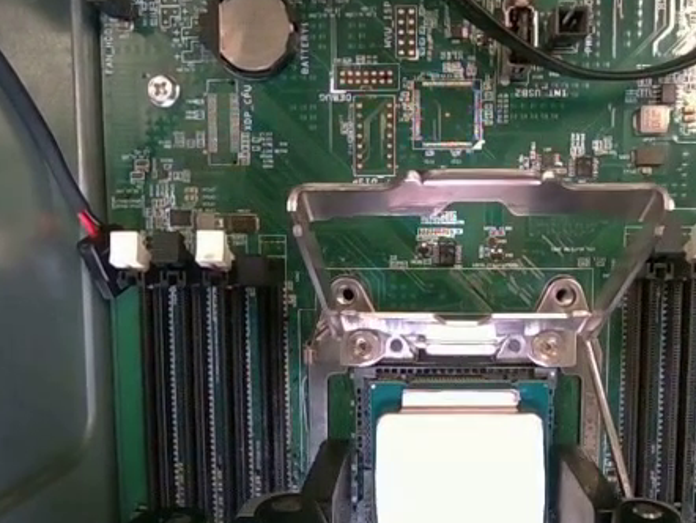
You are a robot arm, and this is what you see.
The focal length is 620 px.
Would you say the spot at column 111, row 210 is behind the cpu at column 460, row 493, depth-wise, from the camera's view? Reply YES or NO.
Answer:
YES
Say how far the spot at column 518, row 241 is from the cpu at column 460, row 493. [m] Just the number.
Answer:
0.064
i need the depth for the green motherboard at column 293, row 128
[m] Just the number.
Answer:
0.163
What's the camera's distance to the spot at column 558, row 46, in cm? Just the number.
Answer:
15.2
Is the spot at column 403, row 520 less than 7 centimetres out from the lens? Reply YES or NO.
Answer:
NO
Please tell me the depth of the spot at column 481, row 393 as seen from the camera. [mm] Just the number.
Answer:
150
